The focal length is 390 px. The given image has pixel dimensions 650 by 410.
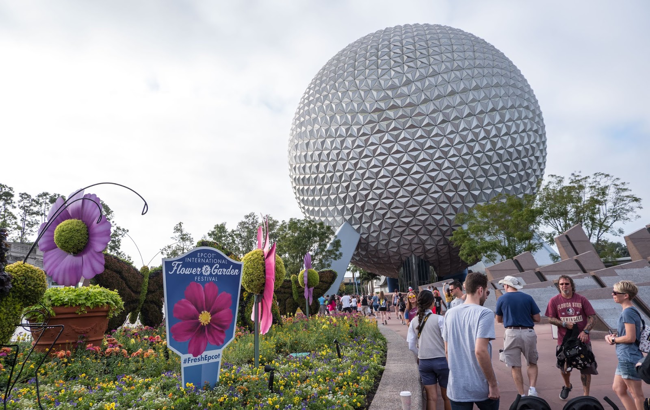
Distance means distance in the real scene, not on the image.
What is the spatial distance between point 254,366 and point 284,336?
262cm

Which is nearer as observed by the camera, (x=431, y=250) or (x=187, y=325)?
(x=187, y=325)

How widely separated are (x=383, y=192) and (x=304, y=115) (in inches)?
373

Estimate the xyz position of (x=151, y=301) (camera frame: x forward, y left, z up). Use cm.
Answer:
(969, 432, -241)

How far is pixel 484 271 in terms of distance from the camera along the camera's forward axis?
3478 centimetres

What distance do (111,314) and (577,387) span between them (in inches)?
294

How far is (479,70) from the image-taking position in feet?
94.3

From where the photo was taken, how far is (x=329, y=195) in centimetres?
3055

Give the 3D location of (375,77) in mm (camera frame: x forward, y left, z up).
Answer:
(29188, -3833, 9620)

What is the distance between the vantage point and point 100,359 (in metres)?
6.13

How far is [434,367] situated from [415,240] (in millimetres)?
26716

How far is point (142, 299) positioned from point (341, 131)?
2178cm

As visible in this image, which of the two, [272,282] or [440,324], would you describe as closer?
[440,324]

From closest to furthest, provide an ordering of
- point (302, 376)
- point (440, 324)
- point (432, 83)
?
point (440, 324)
point (302, 376)
point (432, 83)

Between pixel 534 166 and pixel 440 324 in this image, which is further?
pixel 534 166

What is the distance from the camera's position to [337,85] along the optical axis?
30438 millimetres

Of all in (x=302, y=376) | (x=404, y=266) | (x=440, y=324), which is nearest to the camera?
(x=440, y=324)

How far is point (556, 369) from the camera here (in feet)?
21.5

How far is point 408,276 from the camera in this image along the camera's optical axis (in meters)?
33.1

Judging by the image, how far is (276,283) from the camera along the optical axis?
7109 millimetres

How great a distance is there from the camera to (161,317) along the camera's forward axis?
9.89 meters

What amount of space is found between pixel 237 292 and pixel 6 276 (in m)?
2.73

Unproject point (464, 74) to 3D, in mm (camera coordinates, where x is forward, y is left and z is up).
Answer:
(28234, -10178, 9513)
